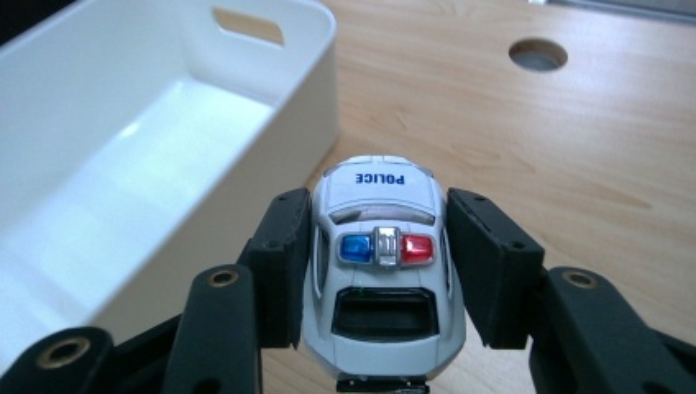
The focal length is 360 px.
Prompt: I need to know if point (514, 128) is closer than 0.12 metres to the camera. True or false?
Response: false

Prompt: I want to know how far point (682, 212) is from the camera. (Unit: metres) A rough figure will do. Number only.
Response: 0.23

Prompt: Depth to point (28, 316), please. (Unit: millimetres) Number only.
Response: 232

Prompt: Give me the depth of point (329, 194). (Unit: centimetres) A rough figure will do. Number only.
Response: 9

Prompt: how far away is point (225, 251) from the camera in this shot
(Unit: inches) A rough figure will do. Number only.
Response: 8

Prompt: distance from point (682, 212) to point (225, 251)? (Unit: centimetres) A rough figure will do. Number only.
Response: 28

